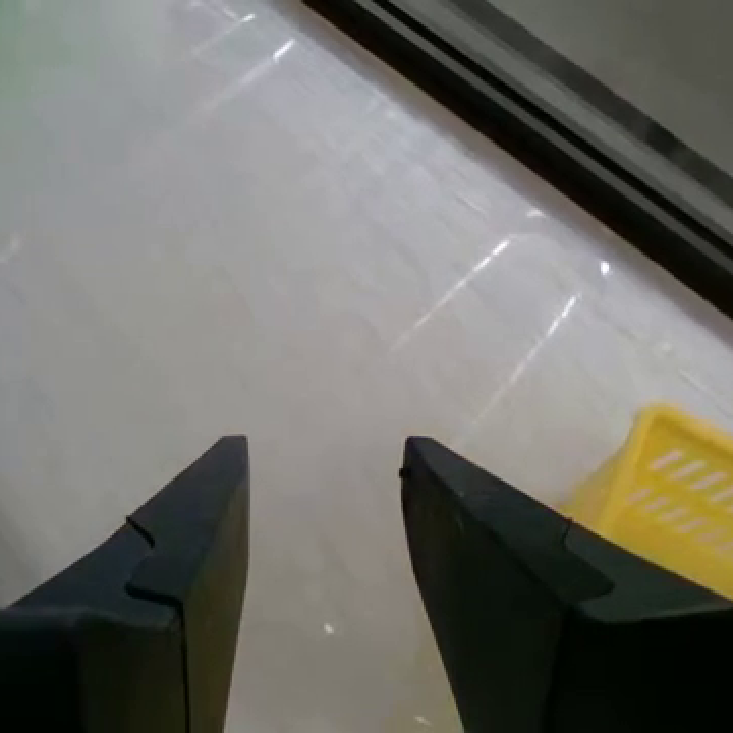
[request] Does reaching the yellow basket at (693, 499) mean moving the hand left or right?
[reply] Confirmed: right.
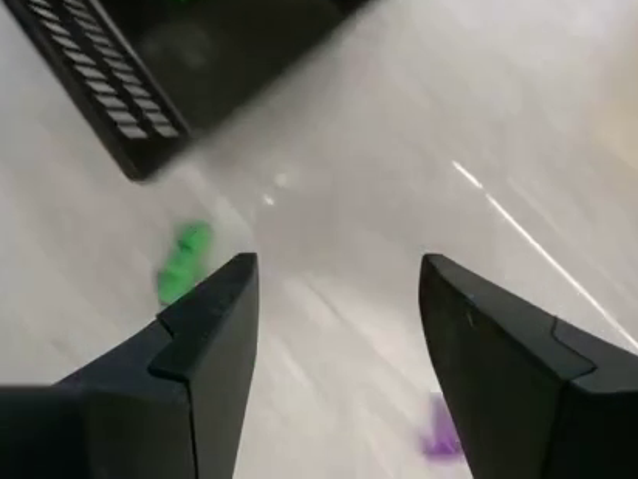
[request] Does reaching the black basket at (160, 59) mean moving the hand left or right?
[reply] Confirmed: left.
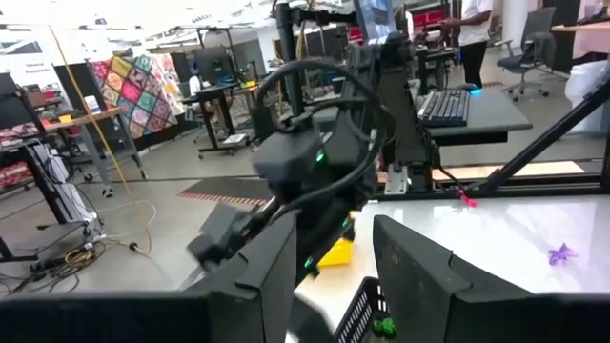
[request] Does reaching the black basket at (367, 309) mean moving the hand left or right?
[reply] Confirmed: right.
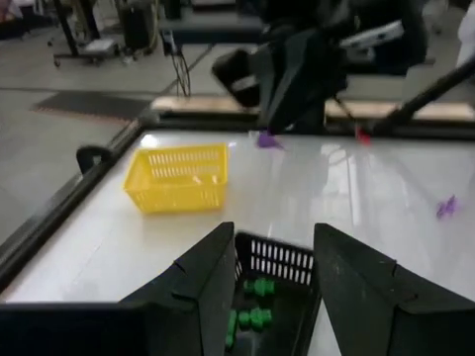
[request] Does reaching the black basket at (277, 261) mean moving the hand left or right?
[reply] Confirmed: right.
